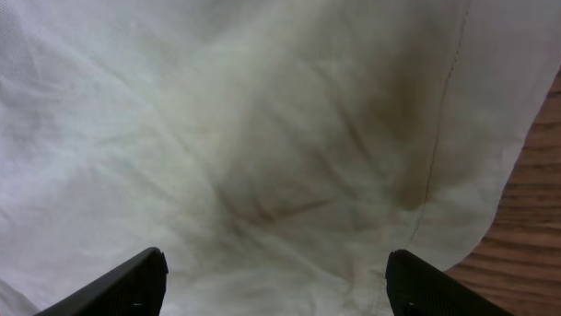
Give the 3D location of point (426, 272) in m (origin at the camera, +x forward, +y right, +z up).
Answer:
(0.075, 0.037, -0.029)

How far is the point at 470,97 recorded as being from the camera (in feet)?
0.406

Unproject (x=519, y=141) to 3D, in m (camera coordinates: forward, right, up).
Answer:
(0.128, 0.102, 0.007)

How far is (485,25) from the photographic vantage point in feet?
0.369

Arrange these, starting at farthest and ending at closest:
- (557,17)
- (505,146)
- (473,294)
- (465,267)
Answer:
(465,267) > (505,146) > (557,17) > (473,294)

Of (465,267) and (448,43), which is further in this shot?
(465,267)

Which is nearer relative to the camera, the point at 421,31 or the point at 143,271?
the point at 143,271

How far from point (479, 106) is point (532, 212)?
0.056 m

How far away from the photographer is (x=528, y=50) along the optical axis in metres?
0.116

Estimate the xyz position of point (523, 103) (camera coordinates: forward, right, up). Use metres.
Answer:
(0.124, 0.101, 0.023)

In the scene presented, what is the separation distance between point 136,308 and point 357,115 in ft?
0.377

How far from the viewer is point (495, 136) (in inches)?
5.21

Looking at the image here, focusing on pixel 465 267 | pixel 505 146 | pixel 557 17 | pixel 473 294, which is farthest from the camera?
pixel 465 267

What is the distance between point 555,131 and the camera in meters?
0.123

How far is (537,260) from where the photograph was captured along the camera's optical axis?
143 mm

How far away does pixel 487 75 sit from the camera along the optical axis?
119 millimetres

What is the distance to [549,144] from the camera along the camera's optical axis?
0.125 metres

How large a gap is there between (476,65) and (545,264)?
0.335 ft

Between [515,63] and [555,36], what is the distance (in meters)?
0.014

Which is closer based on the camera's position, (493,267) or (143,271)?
(143,271)

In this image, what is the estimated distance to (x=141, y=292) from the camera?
0.078 m

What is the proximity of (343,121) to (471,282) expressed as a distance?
0.107 metres

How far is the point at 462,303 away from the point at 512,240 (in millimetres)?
110
